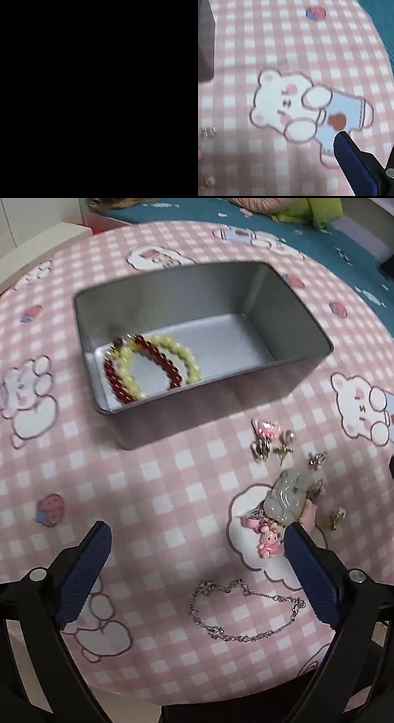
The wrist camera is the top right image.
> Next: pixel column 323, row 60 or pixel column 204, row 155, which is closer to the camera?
pixel column 204, row 155
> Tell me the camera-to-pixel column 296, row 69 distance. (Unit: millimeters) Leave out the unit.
216
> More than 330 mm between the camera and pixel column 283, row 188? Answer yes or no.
no
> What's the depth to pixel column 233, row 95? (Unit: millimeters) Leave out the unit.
194
